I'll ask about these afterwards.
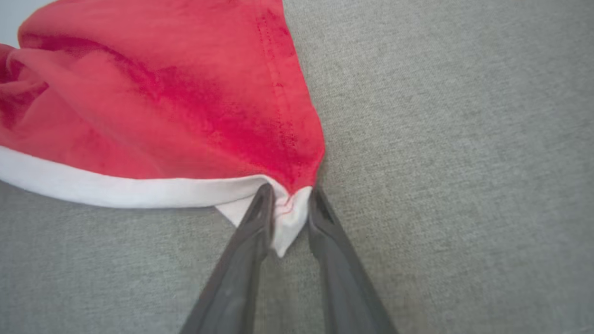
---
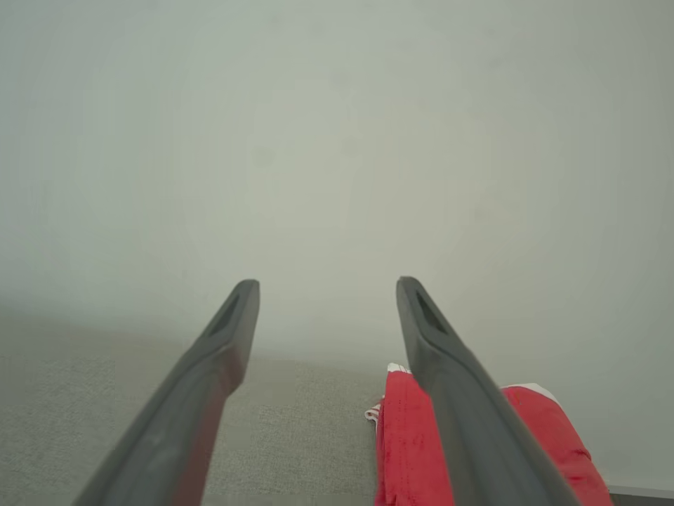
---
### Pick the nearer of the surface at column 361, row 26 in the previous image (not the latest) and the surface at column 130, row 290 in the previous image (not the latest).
the surface at column 130, row 290 in the previous image (not the latest)

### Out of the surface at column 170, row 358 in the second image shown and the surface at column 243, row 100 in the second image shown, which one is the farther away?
the surface at column 243, row 100 in the second image shown

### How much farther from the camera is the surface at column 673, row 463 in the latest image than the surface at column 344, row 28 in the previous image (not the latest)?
0.444 m

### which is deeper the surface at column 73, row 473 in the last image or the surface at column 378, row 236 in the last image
the surface at column 378, row 236 in the last image

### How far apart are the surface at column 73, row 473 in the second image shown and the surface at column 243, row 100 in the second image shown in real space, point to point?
0.451 m

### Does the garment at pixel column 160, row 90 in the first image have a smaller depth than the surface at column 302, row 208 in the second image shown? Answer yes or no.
yes

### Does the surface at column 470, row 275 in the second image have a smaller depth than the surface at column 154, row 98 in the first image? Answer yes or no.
no

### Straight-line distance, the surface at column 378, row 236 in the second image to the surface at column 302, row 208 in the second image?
0.122 m

